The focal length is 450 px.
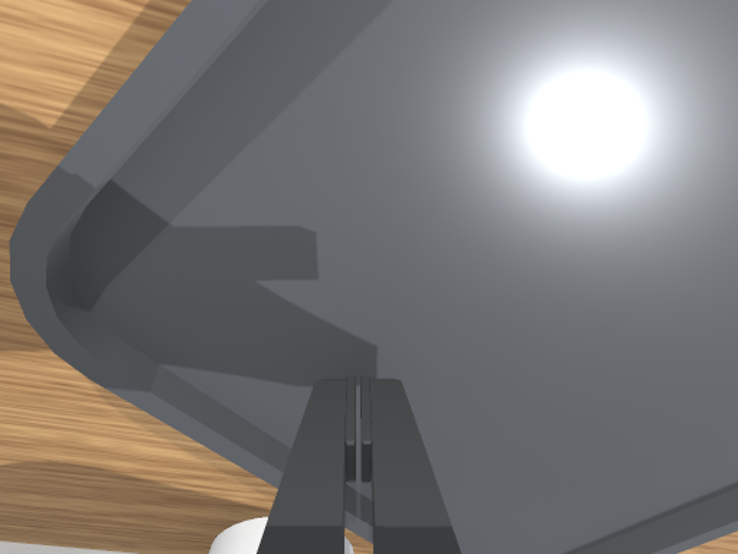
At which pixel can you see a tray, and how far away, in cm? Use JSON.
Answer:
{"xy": [425, 251], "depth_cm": 8.6}

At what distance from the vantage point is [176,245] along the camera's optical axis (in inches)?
3.31

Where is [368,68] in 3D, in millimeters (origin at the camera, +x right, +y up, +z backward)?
(0, 32, -69)

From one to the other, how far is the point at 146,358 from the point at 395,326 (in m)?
0.054

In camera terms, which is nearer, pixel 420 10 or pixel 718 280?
pixel 420 10

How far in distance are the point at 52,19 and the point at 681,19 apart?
0.093 m

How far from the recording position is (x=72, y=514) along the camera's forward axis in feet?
0.437

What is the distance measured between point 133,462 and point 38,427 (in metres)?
0.024

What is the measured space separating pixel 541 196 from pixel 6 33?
8.9 cm

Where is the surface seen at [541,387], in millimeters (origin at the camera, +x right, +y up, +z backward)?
(41, -26, -107)

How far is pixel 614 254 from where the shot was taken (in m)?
0.088

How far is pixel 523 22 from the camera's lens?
6.6 centimetres

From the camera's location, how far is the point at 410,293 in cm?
9.1

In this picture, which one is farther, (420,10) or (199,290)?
(199,290)

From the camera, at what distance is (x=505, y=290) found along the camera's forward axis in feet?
0.301

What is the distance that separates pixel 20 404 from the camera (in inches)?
4.28

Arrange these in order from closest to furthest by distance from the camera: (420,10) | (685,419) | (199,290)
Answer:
(420,10) → (199,290) → (685,419)

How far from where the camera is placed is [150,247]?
0.276 feet
